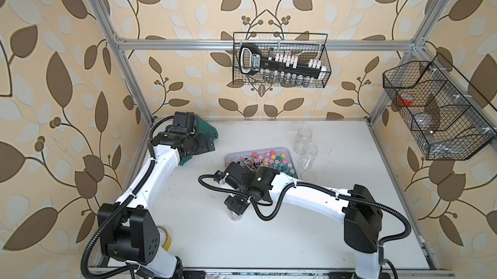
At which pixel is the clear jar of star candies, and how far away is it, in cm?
(304, 134), 102.2 cm
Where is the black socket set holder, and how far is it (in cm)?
(288, 68), 84.1 cm
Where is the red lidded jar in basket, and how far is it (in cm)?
(407, 100), 82.7 cm
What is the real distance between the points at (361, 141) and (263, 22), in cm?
73.2
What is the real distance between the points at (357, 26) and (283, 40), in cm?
28.3
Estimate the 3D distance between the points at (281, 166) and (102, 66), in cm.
82.3
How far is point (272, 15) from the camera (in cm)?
86.5
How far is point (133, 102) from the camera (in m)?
1.134
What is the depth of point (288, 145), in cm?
111.3
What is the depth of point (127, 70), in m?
1.016
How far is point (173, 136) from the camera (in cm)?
60.2
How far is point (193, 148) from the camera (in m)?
0.721
